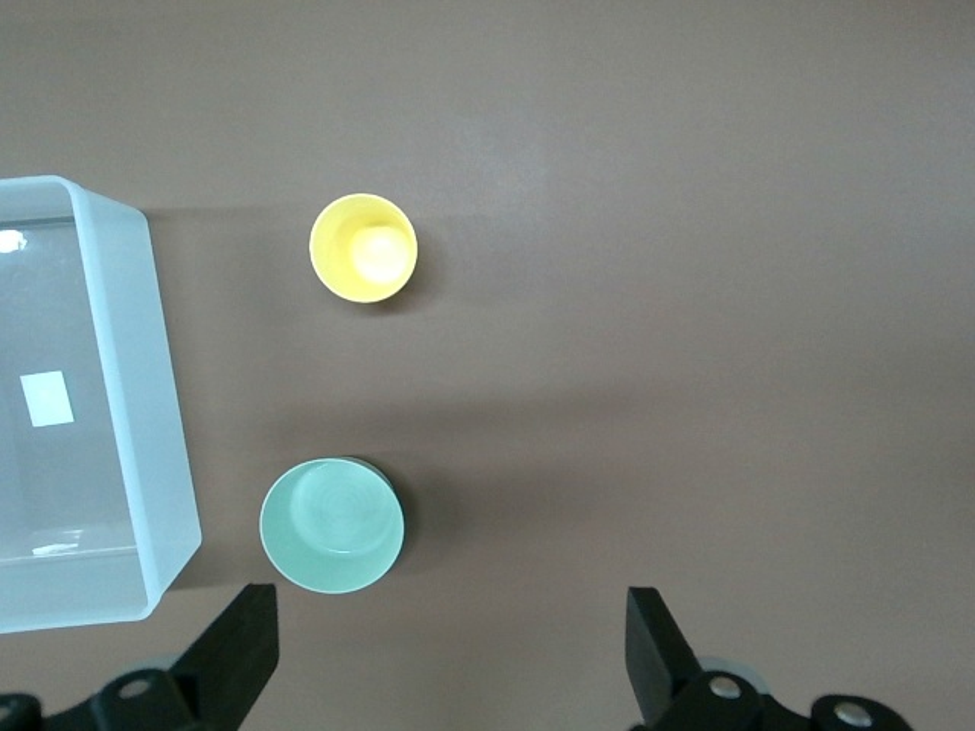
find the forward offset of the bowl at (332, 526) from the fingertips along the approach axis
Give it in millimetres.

Around 350 mm forward.

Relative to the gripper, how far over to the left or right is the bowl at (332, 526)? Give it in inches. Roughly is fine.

Estimate: 5 in left.

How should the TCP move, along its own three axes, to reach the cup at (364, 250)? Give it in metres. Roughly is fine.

Move the gripper 0.10 m left, 0.13 m up and 0.34 m forward.

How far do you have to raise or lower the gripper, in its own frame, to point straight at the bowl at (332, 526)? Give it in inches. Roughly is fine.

Move 4 in down.

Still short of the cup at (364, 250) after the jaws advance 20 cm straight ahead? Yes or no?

yes

